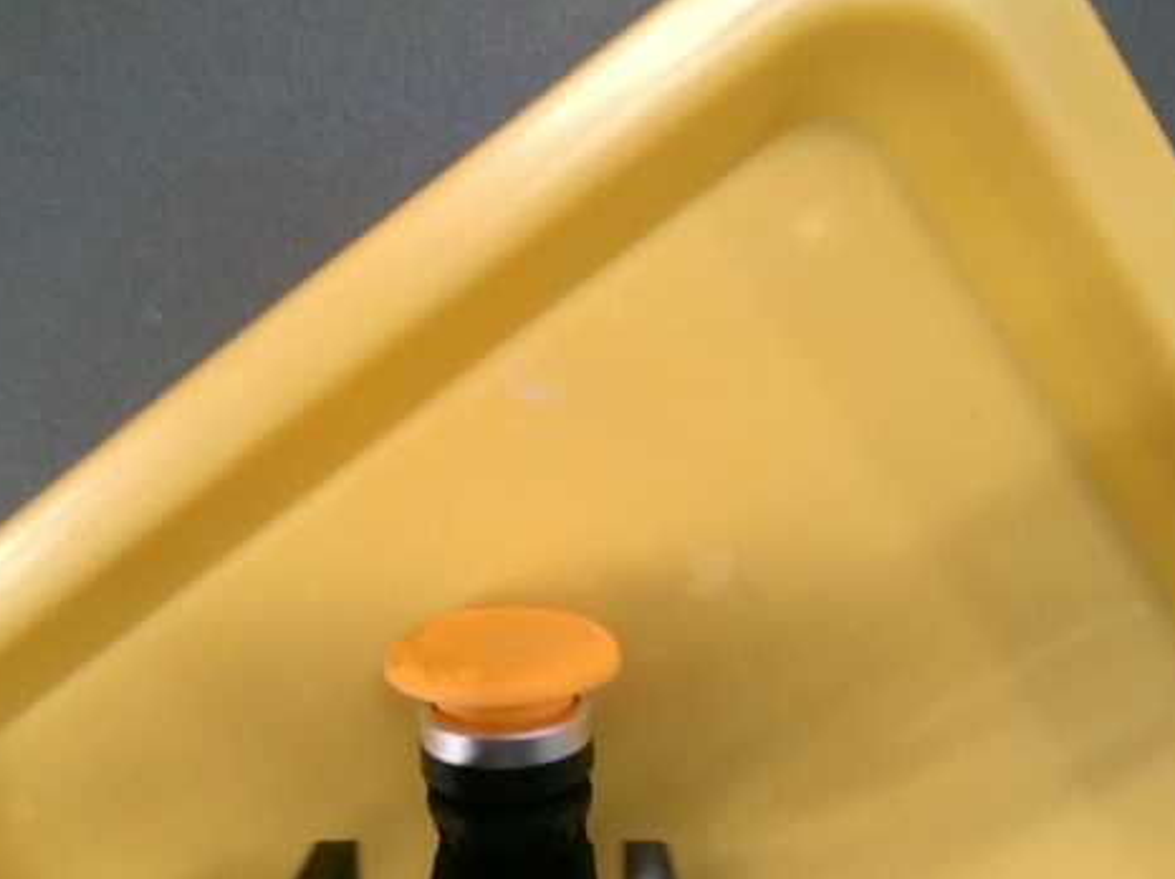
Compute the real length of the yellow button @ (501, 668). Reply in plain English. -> I'd guess 0.037 m.
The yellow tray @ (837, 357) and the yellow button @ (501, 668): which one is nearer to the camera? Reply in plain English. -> I'd say the yellow button.
